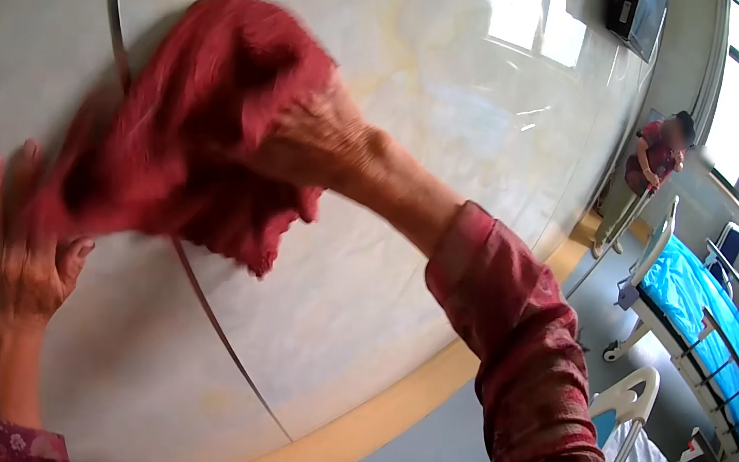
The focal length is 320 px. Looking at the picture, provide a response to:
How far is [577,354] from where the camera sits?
0.194 m

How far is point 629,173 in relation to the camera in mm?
1461

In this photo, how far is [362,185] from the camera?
225 millimetres

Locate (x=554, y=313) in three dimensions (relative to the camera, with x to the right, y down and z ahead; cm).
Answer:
(14.8, 6.5, 21.5)

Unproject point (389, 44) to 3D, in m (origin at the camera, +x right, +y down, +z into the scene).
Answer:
(0.020, -0.161, 0.242)

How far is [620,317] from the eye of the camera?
4.607 ft

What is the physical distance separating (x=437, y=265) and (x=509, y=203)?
64.68 inches

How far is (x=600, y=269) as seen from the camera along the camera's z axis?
1655mm

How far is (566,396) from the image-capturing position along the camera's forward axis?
169 mm

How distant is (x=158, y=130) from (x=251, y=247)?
6.46 inches

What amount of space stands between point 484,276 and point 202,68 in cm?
23.6

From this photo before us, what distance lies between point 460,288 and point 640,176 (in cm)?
209.8

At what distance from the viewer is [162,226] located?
0.689ft

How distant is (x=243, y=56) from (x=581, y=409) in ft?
1.041

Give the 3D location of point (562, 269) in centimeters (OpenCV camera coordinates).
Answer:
(118.3, 24.1, 167.0)

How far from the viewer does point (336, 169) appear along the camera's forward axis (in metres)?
0.219

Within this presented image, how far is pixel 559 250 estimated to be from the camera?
177.5 centimetres
